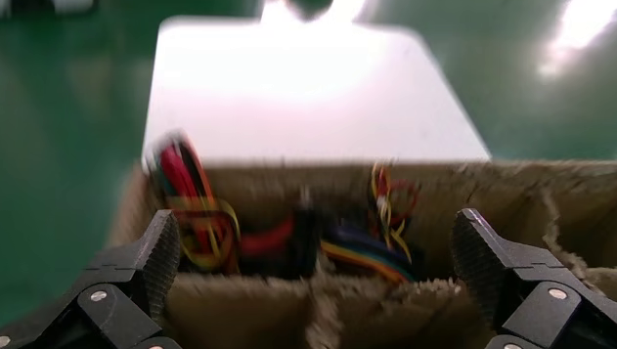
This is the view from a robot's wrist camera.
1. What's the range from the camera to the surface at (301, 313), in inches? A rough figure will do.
Roughly 10 inches.
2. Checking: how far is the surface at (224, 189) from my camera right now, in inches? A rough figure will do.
Roughly 12 inches.
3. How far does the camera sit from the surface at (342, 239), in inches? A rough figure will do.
Roughly 11 inches.
